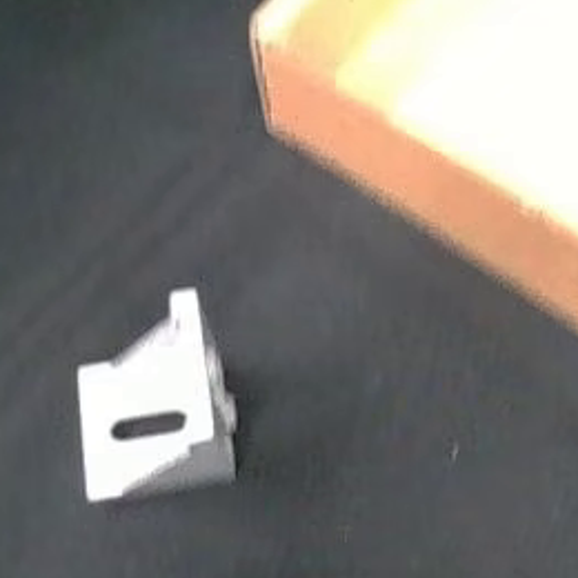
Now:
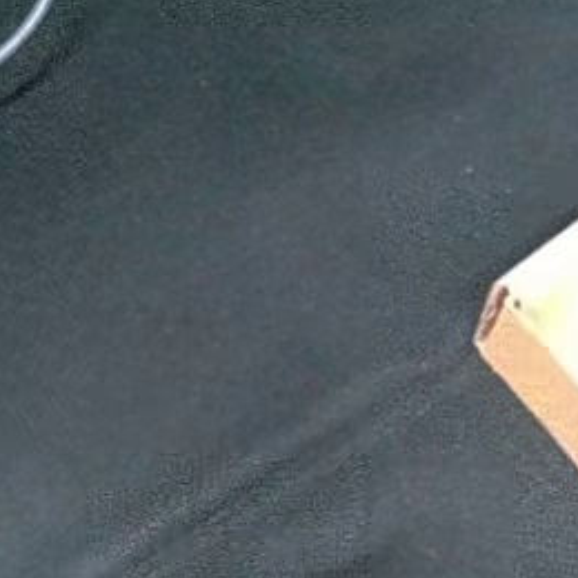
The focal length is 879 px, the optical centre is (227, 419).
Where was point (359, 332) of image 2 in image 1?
[173, 141]
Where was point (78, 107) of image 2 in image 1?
out of view
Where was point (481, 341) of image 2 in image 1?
[268, 112]
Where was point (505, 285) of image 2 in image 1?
[259, 35]
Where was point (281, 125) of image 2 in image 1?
[75, 7]
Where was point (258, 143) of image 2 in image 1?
[59, 24]
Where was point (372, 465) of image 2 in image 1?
[207, 237]
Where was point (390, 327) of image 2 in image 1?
[197, 131]
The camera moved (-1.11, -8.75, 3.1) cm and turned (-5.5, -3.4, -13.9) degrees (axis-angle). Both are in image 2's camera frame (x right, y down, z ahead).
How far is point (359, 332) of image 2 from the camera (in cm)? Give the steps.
Match in image 1: (173, 141)
Lens distortion: small
Corrected for the turn = (173, 141) rotated by (5.5, 3.4, 13.9) degrees = (305, 47)
Shift in y = 47 - 332 = -285 px
Pixels from centre = 47 - 419 = -372 px
Depth = (focal length · move down - pixels from centre · move ahead) / shift = (879 · (-8.75) - (-372) · 3.1) / (-285) = (-7691.25 - (-1153.2)) / (-285) = -6538.05 / (-285) = 22.9 cm
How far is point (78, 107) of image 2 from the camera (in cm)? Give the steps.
Match in image 1: out of view, so can't triangulate
Depth by eye ≈ 25.2 cm
